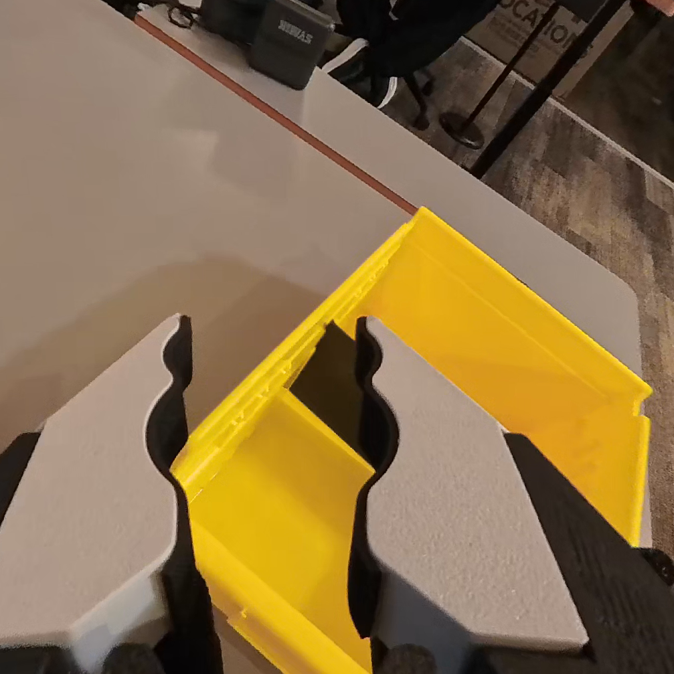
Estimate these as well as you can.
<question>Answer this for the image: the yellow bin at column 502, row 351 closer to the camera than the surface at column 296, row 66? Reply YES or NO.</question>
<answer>YES.</answer>
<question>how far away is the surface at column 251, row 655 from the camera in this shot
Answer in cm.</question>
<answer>26.8 centimetres.</answer>
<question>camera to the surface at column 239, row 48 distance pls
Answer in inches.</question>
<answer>26.0 inches.</answer>
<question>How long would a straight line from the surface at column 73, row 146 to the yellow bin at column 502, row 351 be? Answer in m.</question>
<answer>0.383 metres.</answer>
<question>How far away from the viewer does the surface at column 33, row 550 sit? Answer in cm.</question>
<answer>6.7 centimetres.</answer>
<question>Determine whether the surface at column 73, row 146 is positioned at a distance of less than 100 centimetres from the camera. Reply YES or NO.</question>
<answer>YES.</answer>
